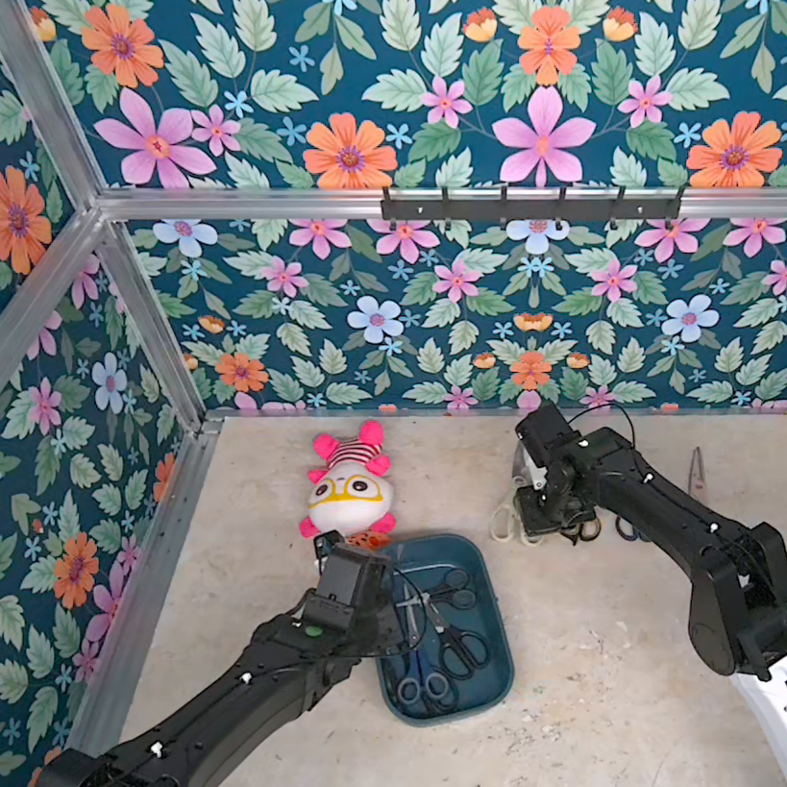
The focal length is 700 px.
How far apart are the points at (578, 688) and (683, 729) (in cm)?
13.9
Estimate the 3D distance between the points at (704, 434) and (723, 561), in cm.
61.9
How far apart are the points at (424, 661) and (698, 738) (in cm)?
35.8
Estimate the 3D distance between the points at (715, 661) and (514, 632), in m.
0.35
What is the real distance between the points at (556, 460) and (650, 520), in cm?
14.5
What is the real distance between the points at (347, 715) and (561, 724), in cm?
27.3
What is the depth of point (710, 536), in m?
0.67
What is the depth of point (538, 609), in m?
0.99
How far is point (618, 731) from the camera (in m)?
0.88
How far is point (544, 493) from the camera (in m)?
0.92
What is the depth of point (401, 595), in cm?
96.9
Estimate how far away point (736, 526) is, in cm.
67.8
